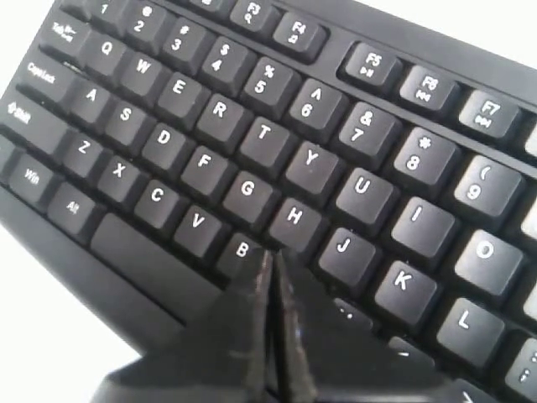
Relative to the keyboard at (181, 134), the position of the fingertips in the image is lower.
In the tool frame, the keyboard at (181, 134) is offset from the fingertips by 3.3 cm left, 3.8 cm up and 4.7 cm forward.
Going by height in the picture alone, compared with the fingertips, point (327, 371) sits lower.
